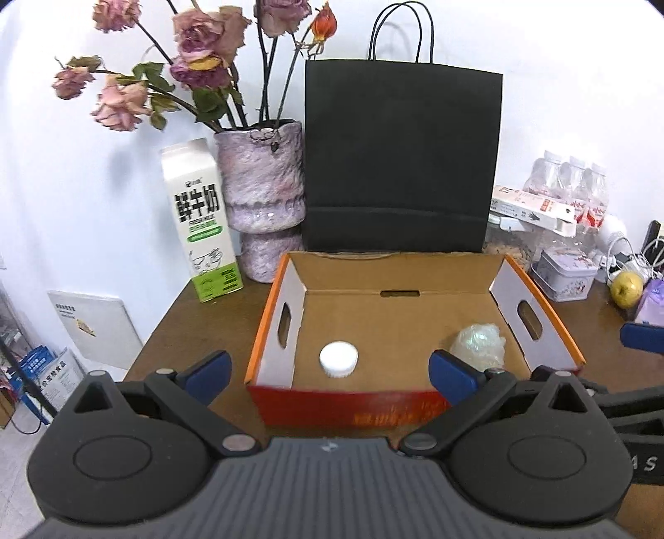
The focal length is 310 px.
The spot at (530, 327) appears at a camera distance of 329 millimeters.
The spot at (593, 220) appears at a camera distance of 416 millimeters.
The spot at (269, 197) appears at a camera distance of 394 millimeters.
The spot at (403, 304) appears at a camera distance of 431 millimeters.
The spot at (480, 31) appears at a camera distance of 329 millimeters.
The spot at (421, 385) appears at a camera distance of 315 millimeters.
